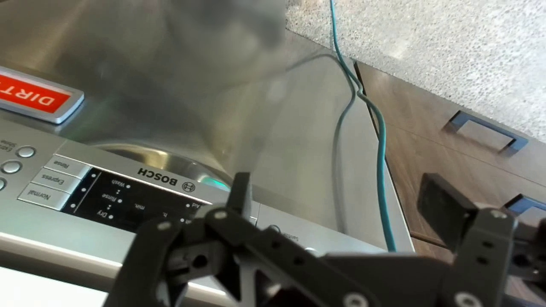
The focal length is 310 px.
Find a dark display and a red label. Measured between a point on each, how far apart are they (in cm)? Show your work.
Dark display: at (127, 200), depth ~ 25.9 cm
Red label: at (32, 97), depth ~ 30.4 cm
Gap across the image ~ 14.7 cm
Depth gap = 30.4 - 25.9 = 4.5 cm
Total distance = sqrt(gap across the image**2 + depth gap**2) = sqrt(14.7**2 + 4.5**2) = 15.4 cm
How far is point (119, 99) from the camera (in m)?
0.36
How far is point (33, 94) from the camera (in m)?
0.31
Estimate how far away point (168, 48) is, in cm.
50.3
